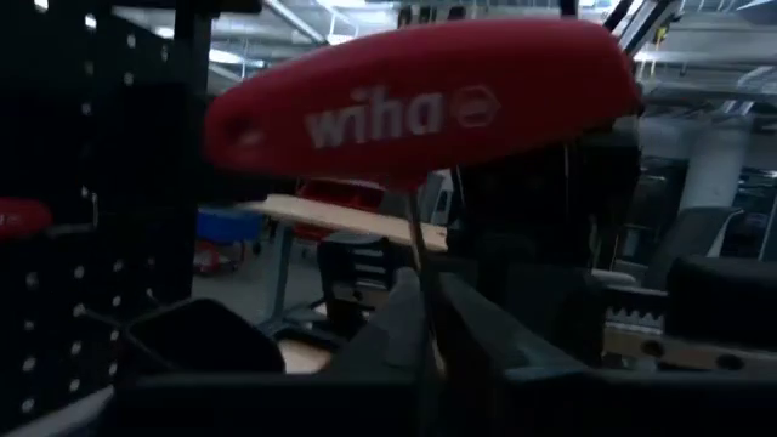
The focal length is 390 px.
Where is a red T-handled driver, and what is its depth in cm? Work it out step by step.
Pixel: (414, 101)
Edges: (397, 30), (434, 169)
Size in the image = √((434 − 397)² + (169 − 30)²) = 144 px
Actual size ≈ 2.5 cm
Distance from the camera = focal length × actual size / size in the image = 390 × 2.5 / 144 = 6.8 cm
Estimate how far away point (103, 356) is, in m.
0.34
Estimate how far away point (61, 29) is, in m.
0.28
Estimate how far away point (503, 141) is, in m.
0.07
